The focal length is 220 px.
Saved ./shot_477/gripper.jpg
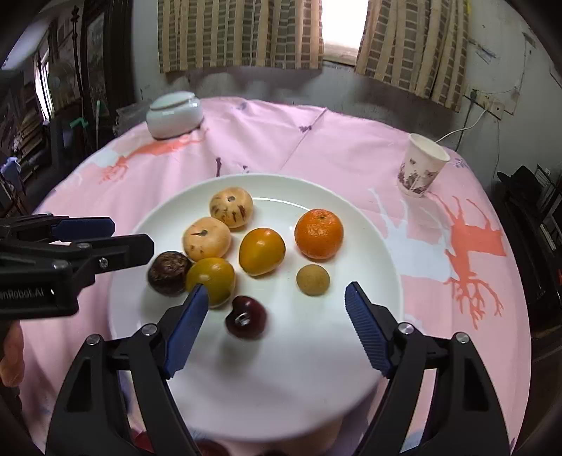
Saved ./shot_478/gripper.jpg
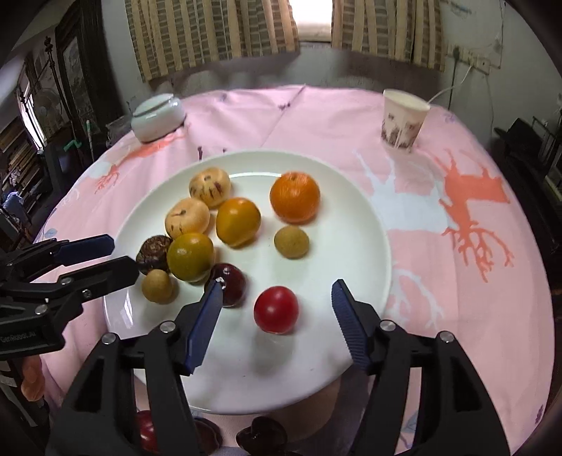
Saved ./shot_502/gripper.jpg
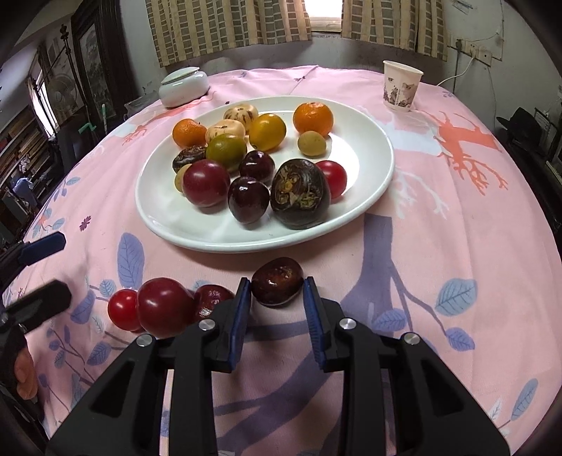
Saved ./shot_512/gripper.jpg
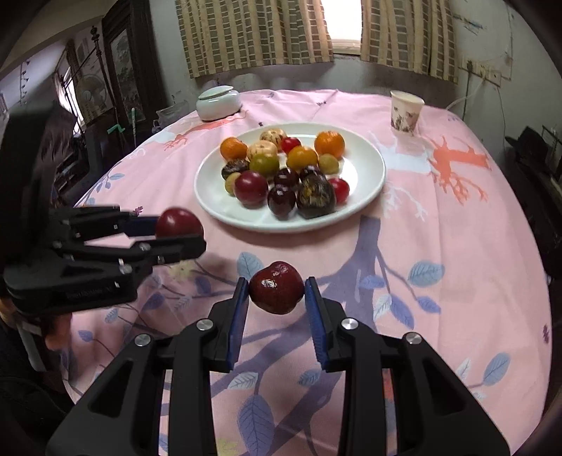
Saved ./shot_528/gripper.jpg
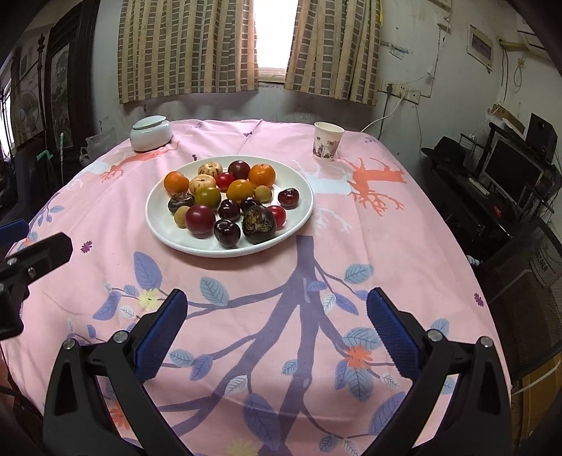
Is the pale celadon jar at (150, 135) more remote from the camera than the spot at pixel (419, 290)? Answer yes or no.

yes

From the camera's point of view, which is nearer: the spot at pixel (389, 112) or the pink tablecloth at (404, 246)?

the pink tablecloth at (404, 246)

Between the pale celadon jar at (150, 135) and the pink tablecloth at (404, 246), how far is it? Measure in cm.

about 65.5 cm

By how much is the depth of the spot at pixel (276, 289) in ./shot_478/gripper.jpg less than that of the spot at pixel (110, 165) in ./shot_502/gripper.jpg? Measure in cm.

16.2 cm

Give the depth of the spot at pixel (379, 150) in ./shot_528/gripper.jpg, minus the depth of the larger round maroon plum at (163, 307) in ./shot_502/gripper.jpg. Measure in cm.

46.3 cm

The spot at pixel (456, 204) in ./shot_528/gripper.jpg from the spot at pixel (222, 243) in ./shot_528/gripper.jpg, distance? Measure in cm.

about 103.8 cm

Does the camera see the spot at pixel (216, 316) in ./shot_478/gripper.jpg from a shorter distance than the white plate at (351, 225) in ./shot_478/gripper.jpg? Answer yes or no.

yes

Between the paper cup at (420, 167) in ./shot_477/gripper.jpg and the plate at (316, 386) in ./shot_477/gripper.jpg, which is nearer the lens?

the plate

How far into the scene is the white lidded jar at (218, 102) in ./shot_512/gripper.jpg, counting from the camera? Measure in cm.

about 51.2 cm

